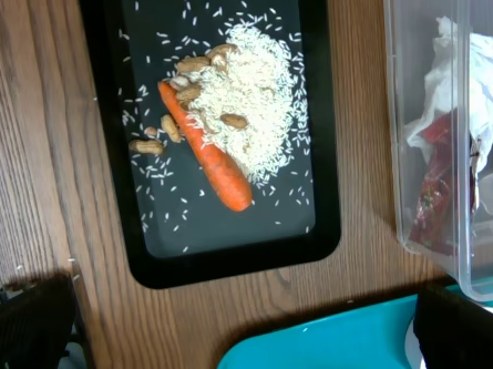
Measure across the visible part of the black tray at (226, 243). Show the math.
True size ≈ 20.5 cm
Opposite edges: (104, 130), (333, 114)
Size in pixels = √((333 − 104)² + (130 − 114)²) = 230 px
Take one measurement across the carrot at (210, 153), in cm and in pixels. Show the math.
True size ≈ 12.6 cm
Opposite edges: (165, 82), (245, 208)
Size in pixels = √((245 − 165)² + (208 − 82)²) = 149 px
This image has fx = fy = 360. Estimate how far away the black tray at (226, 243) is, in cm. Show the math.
Depth = focal length × true size / size in pixels = 360 × 20.5 / 230 = 32.1 cm
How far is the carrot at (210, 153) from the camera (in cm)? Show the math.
Depth = focal length × true size / size in pixels = 360 × 12.6 / 149 = 30.4 cm
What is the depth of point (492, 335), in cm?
6.7
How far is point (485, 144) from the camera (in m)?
0.332
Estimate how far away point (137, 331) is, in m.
0.348
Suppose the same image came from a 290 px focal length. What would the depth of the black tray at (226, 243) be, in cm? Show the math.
Depth = focal length × true size / size in pixels = 290 × 20.5 / 230 = 25.8 cm
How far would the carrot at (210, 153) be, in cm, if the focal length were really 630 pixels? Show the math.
Depth = focal length × true size / size in pixels = 630 × 12.6 / 149 = 53.3 cm
